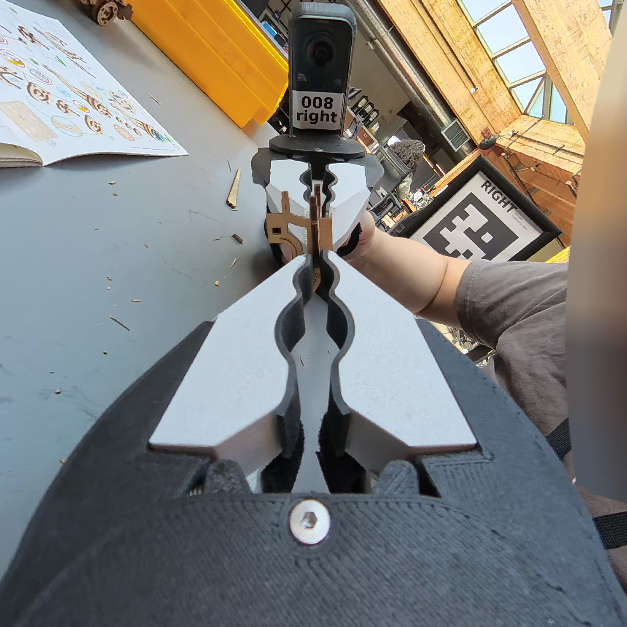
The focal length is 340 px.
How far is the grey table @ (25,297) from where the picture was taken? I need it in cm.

The distance from the camera to the grey table @ (25,297) is 12.7 centimetres.

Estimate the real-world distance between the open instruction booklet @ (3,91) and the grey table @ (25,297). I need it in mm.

The straight-line distance between the open instruction booklet @ (3,91) and the grey table @ (25,297) is 126 millimetres.

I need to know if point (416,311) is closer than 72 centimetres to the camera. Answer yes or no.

Yes

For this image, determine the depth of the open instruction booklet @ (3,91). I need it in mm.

Measured from the camera, the open instruction booklet @ (3,91) is 168 millimetres away.

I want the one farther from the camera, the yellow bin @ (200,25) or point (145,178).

Between the yellow bin @ (200,25) and point (145,178), the greater distance from the camera belongs to the yellow bin @ (200,25).

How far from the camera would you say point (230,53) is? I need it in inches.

Measured from the camera, point (230,53) is 16.5 inches away.

